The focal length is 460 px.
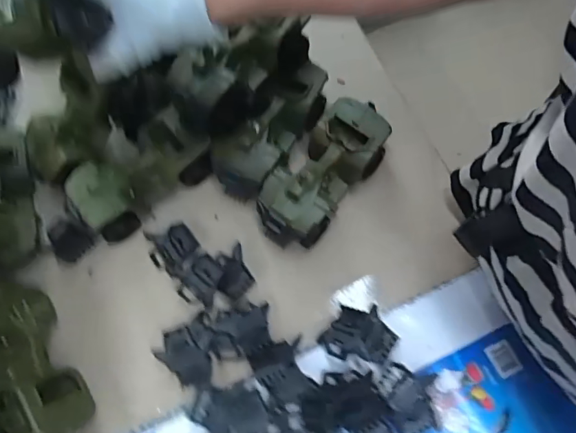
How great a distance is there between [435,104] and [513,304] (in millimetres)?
960

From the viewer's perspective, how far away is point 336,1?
0.378 meters

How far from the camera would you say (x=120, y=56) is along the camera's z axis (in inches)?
15.72

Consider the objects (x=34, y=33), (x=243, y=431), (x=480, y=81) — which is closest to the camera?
(x=34, y=33)

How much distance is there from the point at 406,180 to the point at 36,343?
0.452 meters

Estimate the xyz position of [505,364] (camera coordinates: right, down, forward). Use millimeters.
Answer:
(238, 161, 494)

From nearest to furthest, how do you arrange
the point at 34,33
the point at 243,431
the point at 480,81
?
the point at 34,33 → the point at 243,431 → the point at 480,81

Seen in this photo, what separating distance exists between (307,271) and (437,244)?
0.534 feet

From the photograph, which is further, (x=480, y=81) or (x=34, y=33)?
(x=480, y=81)

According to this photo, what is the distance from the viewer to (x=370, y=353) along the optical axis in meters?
0.486

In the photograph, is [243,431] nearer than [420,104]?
Yes

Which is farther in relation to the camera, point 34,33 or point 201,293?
point 201,293

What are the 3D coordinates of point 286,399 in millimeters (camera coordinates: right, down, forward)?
(-1, 198, 501)

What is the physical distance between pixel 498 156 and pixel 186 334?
1.204 feet

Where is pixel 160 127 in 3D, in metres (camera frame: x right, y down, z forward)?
(-0.148, -0.104, 0.549)

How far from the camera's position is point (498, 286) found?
434 mm

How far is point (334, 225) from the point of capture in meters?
0.563

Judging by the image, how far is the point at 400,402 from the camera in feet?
1.570

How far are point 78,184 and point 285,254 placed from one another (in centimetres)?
24.9

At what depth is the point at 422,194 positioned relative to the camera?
0.569 m

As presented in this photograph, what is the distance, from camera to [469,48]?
1.154m

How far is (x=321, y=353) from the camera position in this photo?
51.6 cm

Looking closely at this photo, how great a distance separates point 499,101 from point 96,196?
44.09 inches
